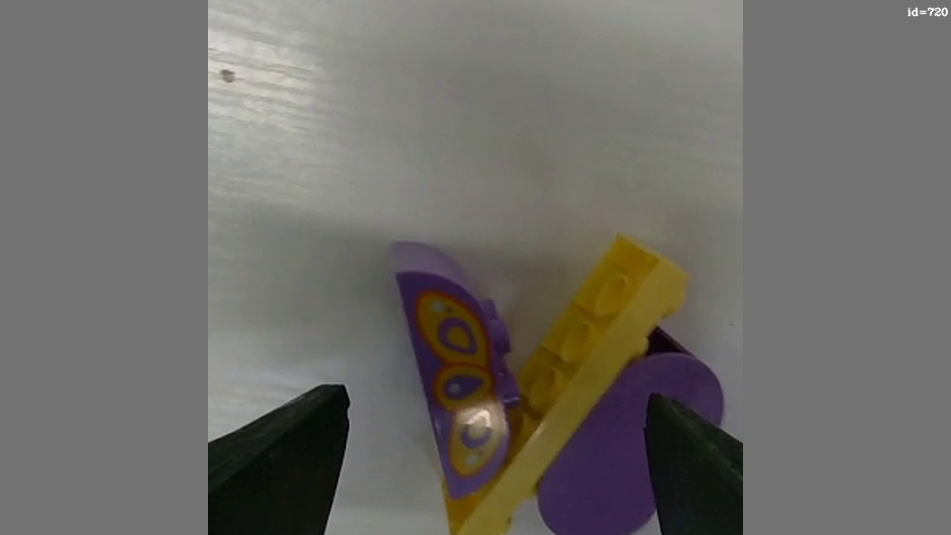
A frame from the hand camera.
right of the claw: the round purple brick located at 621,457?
yes
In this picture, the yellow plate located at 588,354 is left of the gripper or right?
right
